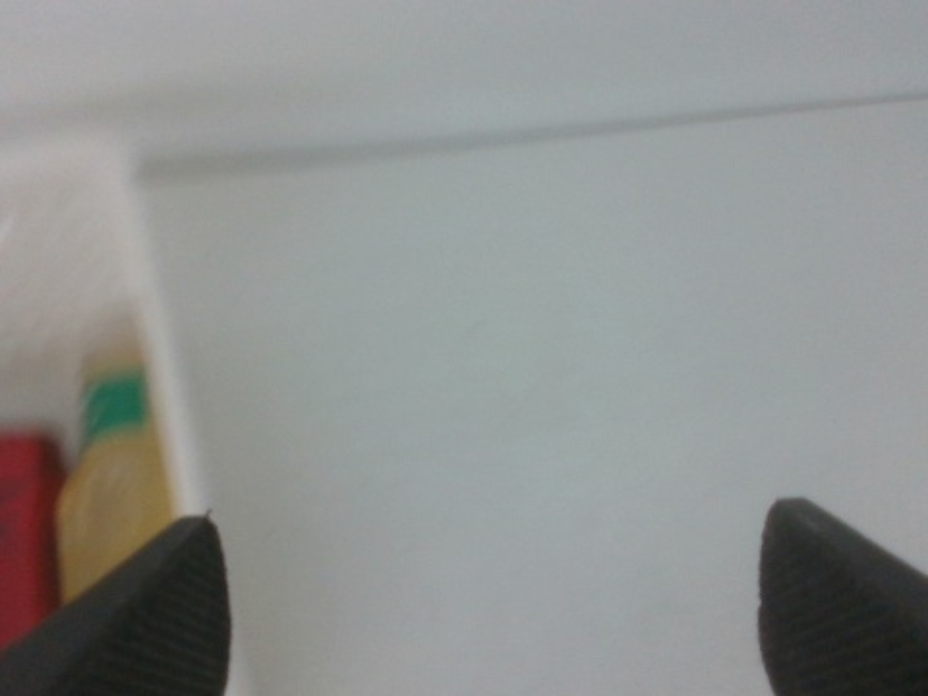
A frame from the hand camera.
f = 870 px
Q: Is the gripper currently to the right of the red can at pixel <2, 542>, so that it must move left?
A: Yes
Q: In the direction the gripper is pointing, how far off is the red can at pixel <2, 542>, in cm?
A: Roughly 22.0 cm
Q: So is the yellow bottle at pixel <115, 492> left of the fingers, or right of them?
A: Left
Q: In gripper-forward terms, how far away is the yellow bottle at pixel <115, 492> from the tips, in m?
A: Roughly 0.241 m
